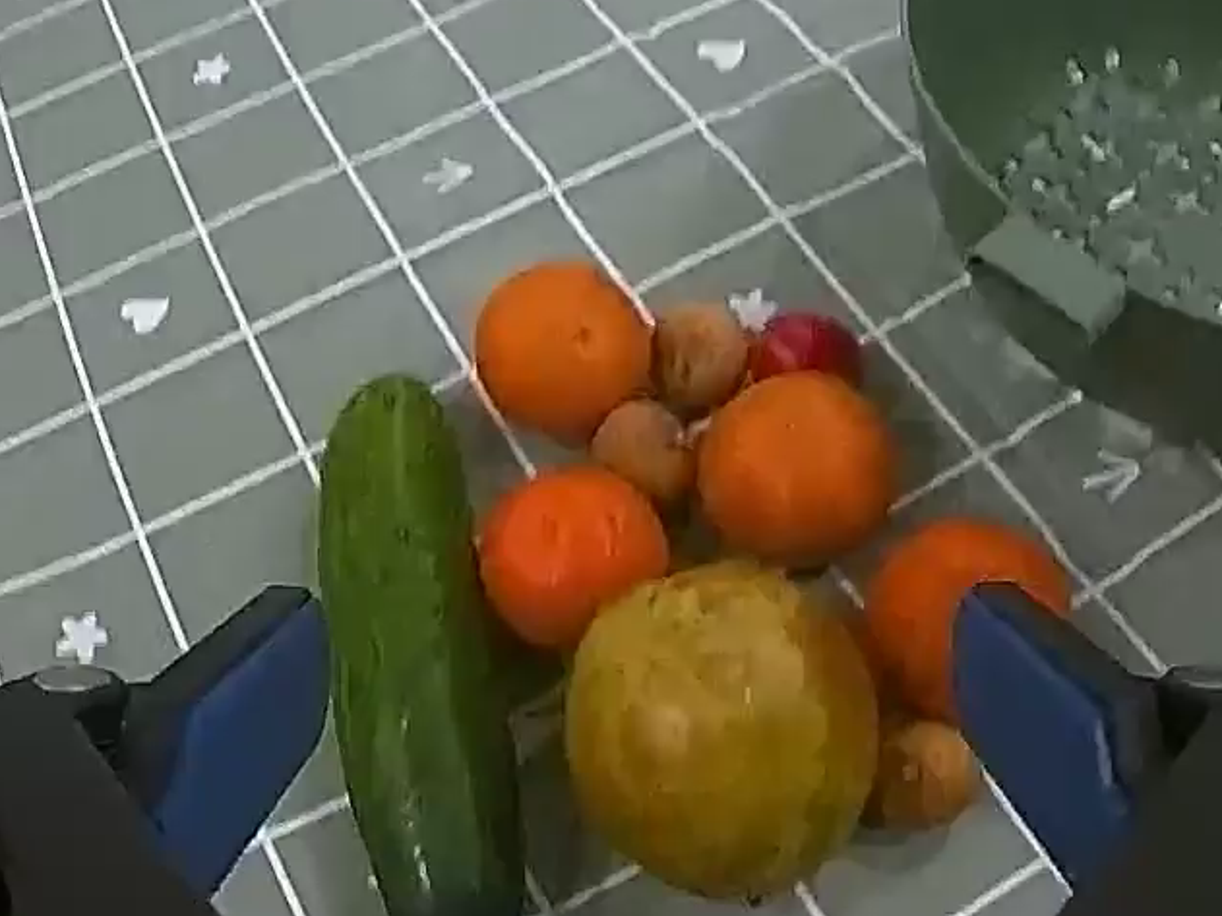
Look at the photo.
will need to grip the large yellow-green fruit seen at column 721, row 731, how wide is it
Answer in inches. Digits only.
2.4

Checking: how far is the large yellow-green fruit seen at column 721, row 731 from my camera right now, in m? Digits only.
0.260

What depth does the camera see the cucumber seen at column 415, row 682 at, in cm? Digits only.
29.4

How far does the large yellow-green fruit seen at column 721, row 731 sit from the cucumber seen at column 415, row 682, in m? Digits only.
0.071

